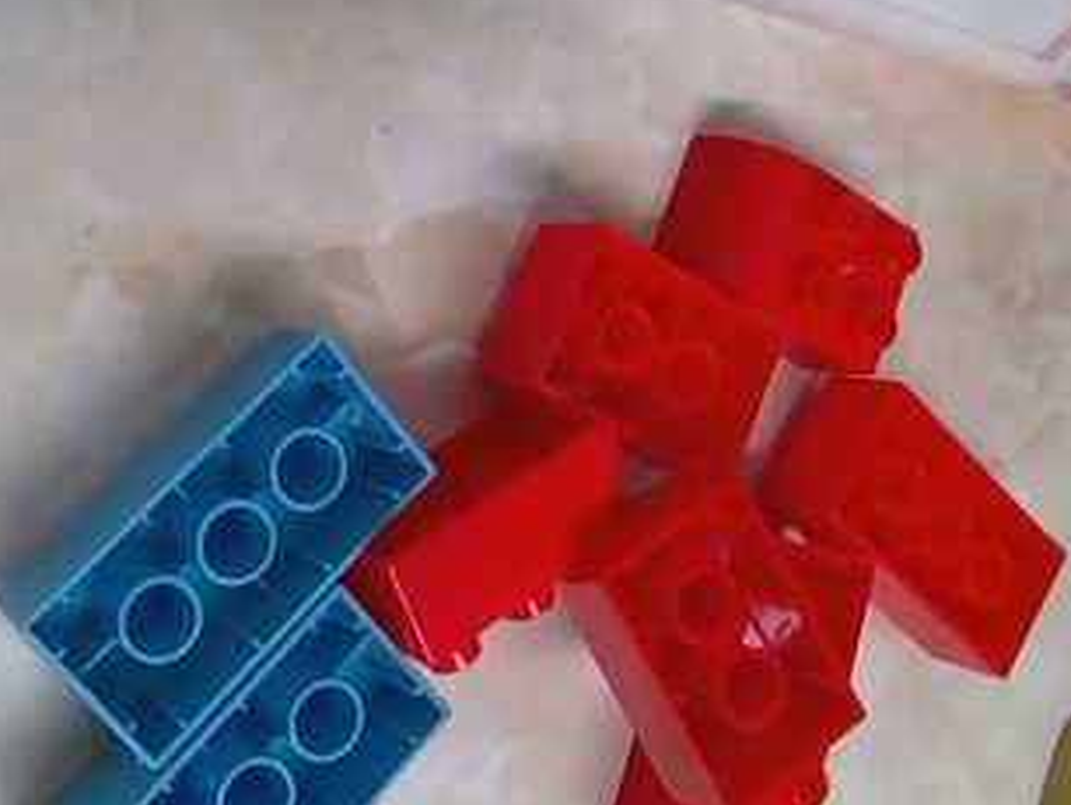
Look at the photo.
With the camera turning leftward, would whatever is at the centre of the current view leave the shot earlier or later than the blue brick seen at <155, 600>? Earlier.
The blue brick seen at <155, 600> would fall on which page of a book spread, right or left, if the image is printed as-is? Left.
